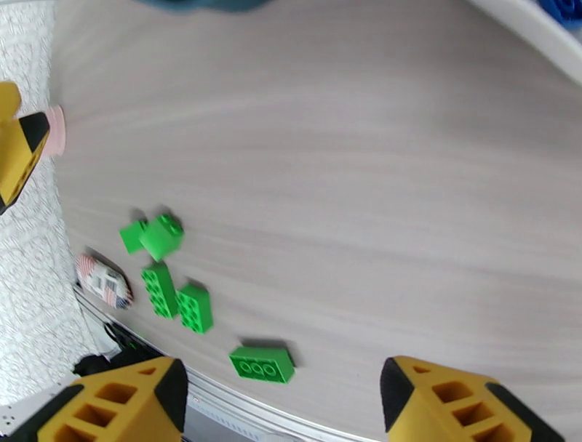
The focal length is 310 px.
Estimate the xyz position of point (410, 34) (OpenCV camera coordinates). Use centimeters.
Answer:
(7.4, -11.5, 14.5)

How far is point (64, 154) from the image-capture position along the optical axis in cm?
41.4

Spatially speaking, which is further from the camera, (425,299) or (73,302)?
(73,302)

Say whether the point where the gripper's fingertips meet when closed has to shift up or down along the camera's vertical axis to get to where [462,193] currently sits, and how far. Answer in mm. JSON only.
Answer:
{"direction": "up", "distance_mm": 68}

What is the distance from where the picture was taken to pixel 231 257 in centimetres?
27.4

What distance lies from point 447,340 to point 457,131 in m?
0.150

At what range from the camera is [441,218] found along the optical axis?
0.175 metres

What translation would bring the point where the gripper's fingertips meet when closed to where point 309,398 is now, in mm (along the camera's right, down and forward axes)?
(21, 138, 200)

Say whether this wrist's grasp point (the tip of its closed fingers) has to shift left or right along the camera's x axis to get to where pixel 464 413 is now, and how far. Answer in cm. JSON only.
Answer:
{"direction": "right", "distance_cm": 4.4}

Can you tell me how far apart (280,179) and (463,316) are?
0.554ft

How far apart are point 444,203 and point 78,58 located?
0.507m

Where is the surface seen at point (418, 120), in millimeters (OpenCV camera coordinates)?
(78, -63, 163)

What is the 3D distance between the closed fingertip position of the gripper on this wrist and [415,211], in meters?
0.134

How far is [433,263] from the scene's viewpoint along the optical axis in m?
0.186

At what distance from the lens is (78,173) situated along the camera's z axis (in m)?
0.398

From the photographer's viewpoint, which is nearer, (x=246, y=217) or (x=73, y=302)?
(x=246, y=217)

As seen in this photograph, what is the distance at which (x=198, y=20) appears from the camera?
0.211m

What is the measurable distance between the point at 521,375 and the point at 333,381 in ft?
0.592

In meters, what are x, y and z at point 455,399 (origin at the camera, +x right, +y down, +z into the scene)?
(0.048, 0.050, 0.066)

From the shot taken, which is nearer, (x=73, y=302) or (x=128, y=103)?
(x=128, y=103)

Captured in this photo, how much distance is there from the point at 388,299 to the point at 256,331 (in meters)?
0.141

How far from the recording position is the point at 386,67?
16.1cm

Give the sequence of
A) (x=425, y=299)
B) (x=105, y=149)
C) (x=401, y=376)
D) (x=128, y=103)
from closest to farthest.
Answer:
(x=401, y=376) → (x=425, y=299) → (x=128, y=103) → (x=105, y=149)

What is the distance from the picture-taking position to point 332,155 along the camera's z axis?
0.650 feet

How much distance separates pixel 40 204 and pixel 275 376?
618 mm

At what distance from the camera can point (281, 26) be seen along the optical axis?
0.182 m

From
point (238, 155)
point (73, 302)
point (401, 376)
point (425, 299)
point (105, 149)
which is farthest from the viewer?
point (73, 302)
